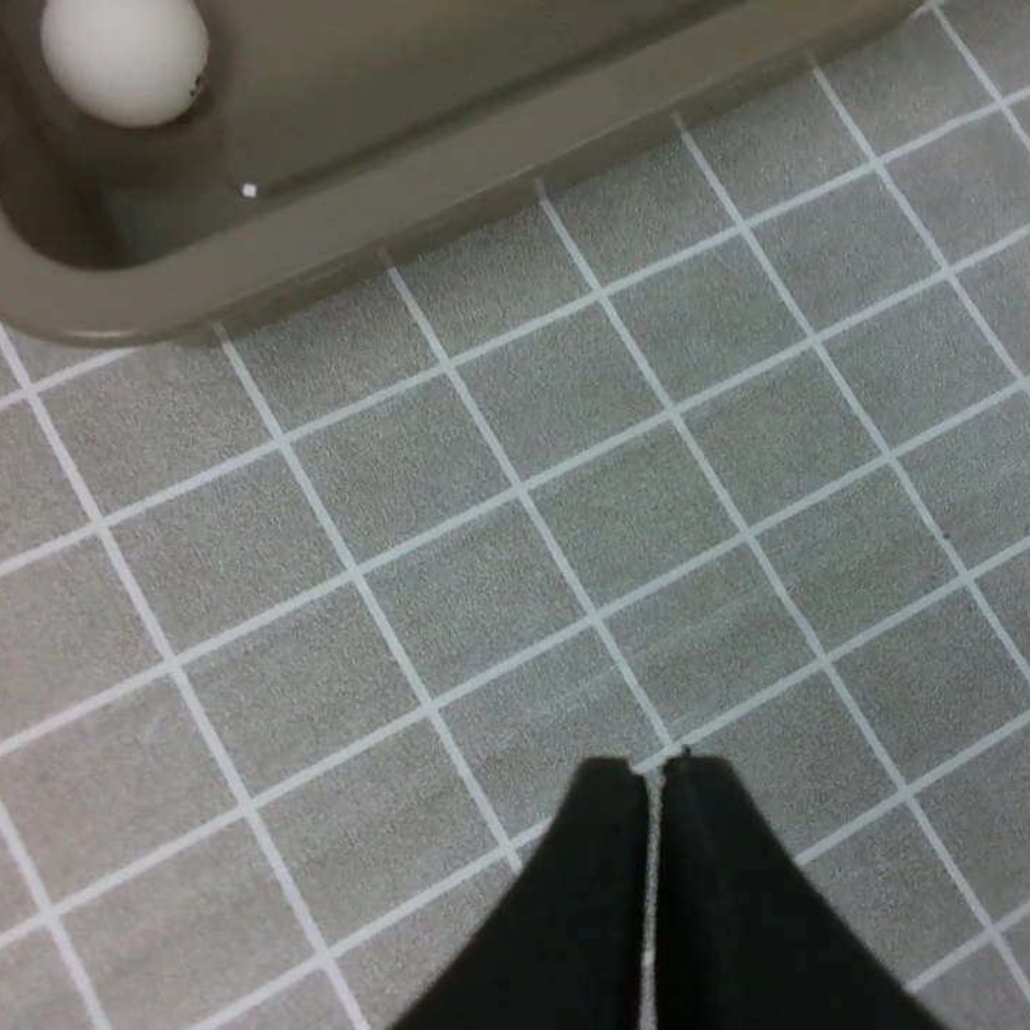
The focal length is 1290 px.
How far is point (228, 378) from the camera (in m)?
0.330
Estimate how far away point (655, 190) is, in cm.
36.6
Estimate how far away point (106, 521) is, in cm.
31.5
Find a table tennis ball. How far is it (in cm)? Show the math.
Position in the image: (125, 47)
Edges: (46, 64), (205, 64)
Size in the image = 205 - 46 = 159 px
True size: about 3.7 cm
Distance from the camera = focal length * true size / size in the image = 1290 * 3.7 / 159 = 30.0 cm
